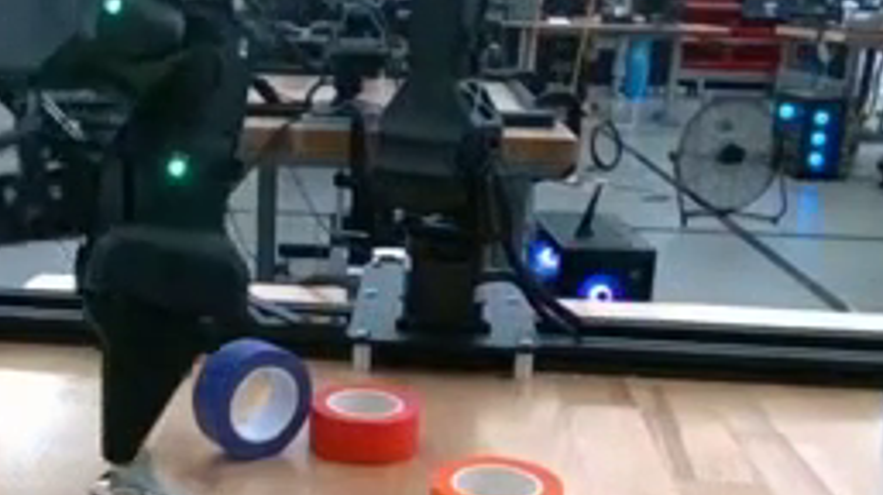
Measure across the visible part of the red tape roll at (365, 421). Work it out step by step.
Actual span ≈ 5.9 cm
Opposite edges: (310, 424), (420, 424)
Apparent span = 420 - 310 = 110 px
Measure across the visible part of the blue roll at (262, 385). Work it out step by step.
Actual span ≈ 6.2 cm
Opposite edges: (211, 438), (293, 355)
Apparent span = √((293 - 211)² + (438 - 355)²) = 117 px
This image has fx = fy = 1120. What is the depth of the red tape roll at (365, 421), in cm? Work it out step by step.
Depth = focal length × actual span / apparent span = 1120 × 5.9 / 110 = 60.1 cm
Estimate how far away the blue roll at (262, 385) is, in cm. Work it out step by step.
Depth = focal length × actual span / apparent span = 1120 × 6.2 / 117 = 59.4 cm
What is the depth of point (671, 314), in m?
0.81
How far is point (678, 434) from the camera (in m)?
0.65
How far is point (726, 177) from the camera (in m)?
4.31
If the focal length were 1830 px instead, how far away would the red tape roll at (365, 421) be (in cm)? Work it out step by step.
Depth = focal length × actual span / apparent span = 1830 × 5.9 / 110 = 98.2 cm
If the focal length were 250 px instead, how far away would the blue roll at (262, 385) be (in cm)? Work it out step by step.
Depth = focal length × actual span / apparent span = 250 × 6.2 / 117 = 13.2 cm
